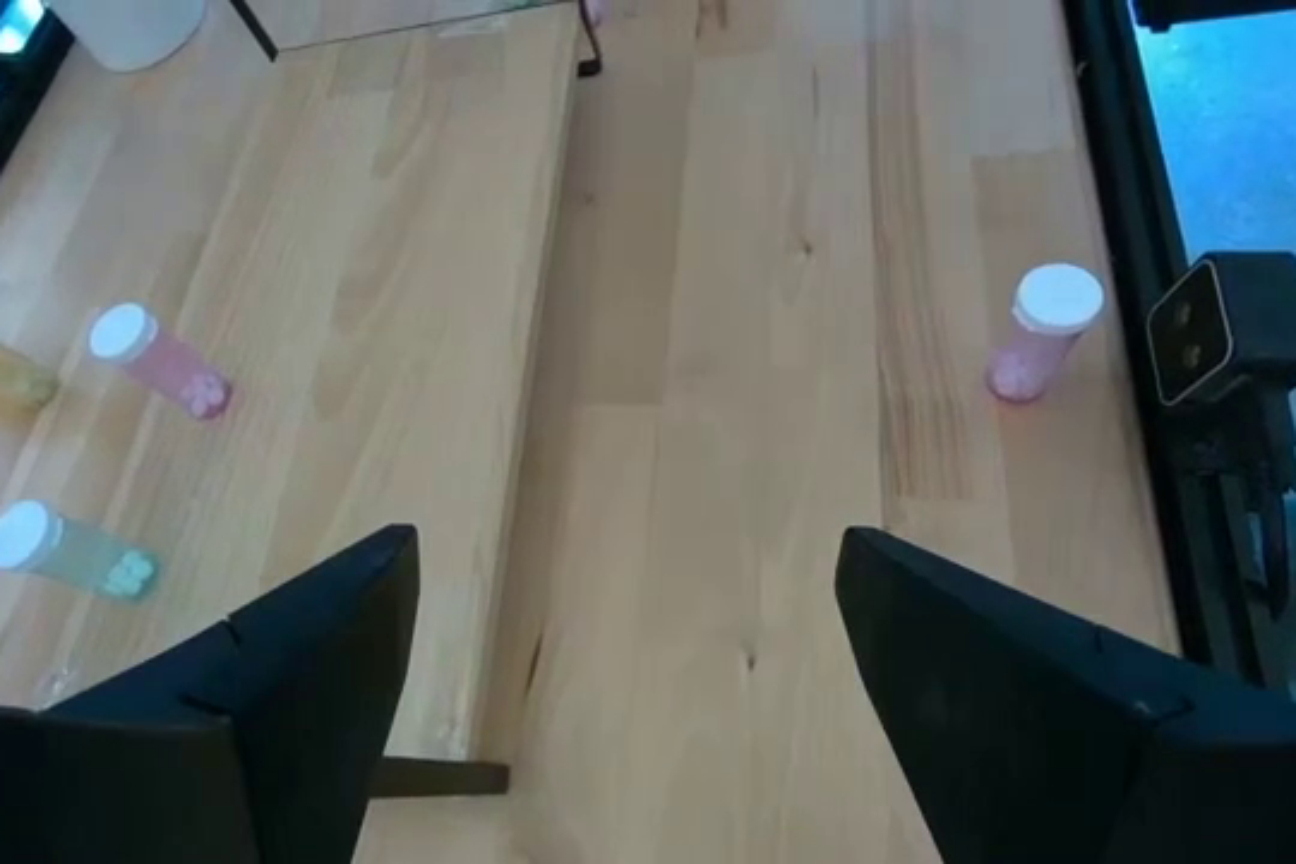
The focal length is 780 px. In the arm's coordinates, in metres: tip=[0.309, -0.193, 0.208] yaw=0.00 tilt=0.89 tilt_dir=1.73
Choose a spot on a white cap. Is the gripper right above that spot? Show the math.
White cap: at (1062, 298)
Spot straight below the gripper: (696, 770)
Gap right in the image ~ 0.144 m
Gap up in the image ~ 0.140 m
Image right, in the arm's axes = (cos(yaw), sin(yaw)) = (cos(0.00), sin(0.00)) = (1.000, 0.000)
Image up, in the arm's axes = (-sin(yaw), cos(yaw)) = (0.000, 1.000)
Move = gap right * image right + gap up * image up = 0.144 * (1.000, 0.000) + 0.140 * (0.000, 1.000) = (0.144, 0.140) m
Target = tip + move = (0.309, -0.193) + (0.144, 0.140) = (0.453, -0.053) m
Distance to move = sqrt(0.144**2 + 0.140**2) = 0.201 m
Lined up (within 0.02 m)? 0.201 >= 0.02, so no
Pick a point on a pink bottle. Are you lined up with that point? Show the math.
Pink bottle: at (128, 339)
Spot straight below the gripper: (696, 770)
Gap right in the image ~ -0.213 m
Gap up in the image ~ 0.158 m
Image right, in the arm's axes = (cos(yaw), sin(yaw)) = (cos(0.00), sin(0.00)) = (1.000, 0.000)
Image up, in the arm's axes = (-sin(yaw), cos(yaw)) = (0.000, 1.000)
Move = gap right * image right + gap up * image up = -0.213 * (1.000, 0.000) + 0.158 * (0.000, 1.000) = (-0.213, 0.158) m
Target = tip + move = (0.309, -0.193) + (-0.213, 0.158) = (0.096, -0.035) m
Distance to move = sqrt((-0.213)**2 + 0.158**2) = 0.265 m
Lined up (within 0.02 m)? 0.265 >= 0.02, so no
